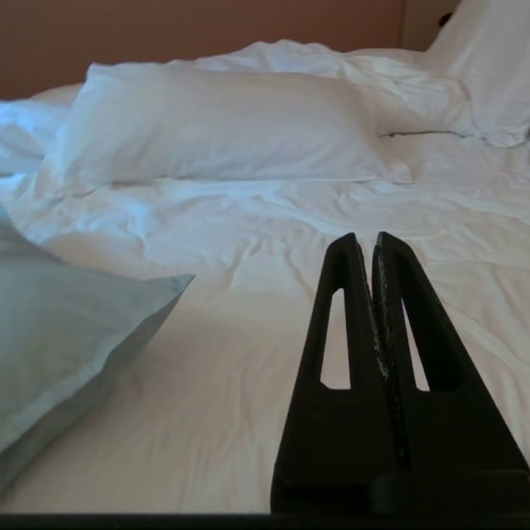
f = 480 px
### Actual length of the plump white pillow @ x=166, y=120, please. Give it in centimeters. Roughly is fine. Answer in JSON.
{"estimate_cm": 73}

